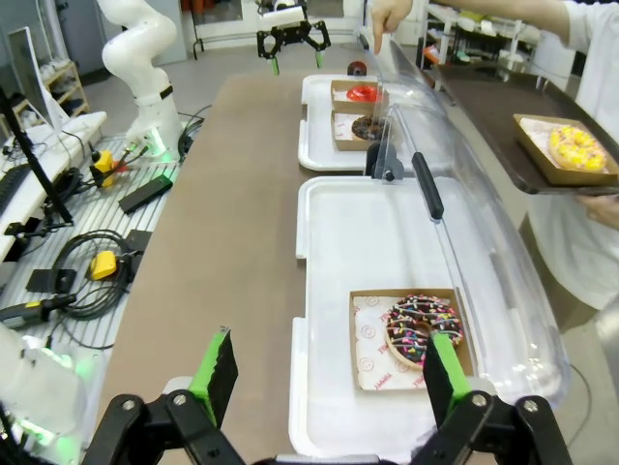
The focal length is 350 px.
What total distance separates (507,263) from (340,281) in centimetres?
23.6

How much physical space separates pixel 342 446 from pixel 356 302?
188 mm

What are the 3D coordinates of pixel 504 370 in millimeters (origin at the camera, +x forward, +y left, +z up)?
(238, -156, -104)

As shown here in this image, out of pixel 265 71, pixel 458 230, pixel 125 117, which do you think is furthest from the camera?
pixel 265 71

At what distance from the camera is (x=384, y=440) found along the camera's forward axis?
13.20 inches

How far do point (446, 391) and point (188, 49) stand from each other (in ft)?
14.653

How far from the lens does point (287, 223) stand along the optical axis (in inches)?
22.41

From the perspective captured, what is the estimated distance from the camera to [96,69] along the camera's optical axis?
365.1cm

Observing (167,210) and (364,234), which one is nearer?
(364,234)

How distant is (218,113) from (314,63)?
2.923 metres

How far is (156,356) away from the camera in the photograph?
413mm

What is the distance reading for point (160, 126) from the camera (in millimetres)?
908

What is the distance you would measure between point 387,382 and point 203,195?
1.489 ft

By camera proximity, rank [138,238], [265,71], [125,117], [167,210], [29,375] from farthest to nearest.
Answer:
[265,71]
[125,117]
[138,238]
[167,210]
[29,375]

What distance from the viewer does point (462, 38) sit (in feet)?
8.044

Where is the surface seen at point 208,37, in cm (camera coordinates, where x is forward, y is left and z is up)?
(377.4, 128.8, 256.6)

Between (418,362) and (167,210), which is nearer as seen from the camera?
(418,362)

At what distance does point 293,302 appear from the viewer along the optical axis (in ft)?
1.540

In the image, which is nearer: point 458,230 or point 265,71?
point 458,230

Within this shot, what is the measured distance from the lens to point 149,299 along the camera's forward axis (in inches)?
18.61

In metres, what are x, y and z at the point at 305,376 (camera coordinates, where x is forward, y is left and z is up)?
(0.376, 0.006, -0.153)

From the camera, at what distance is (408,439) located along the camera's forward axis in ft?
1.095

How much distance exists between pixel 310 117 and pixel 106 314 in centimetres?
62.7
